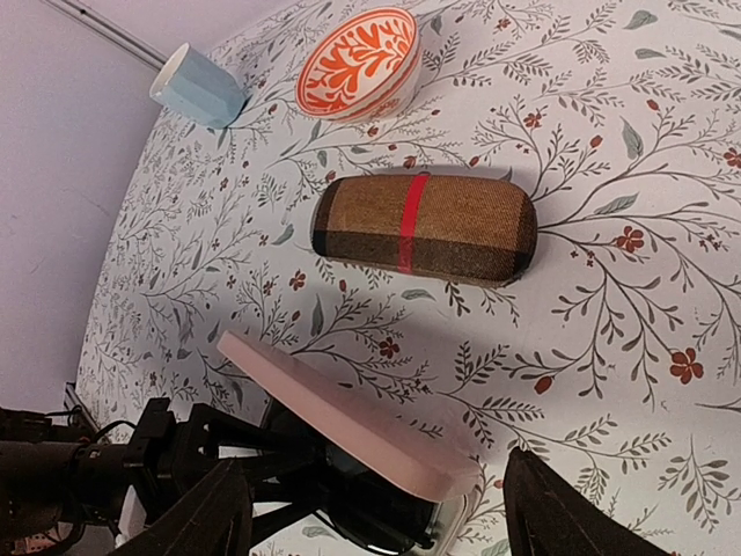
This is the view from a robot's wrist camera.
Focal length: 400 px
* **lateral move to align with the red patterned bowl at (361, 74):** 0.9 cm left
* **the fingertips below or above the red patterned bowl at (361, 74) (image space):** below
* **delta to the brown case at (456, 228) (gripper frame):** 4.5 cm right, 2.1 cm up, 13.8 cm forward
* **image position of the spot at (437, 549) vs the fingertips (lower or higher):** lower
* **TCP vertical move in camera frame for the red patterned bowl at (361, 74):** up
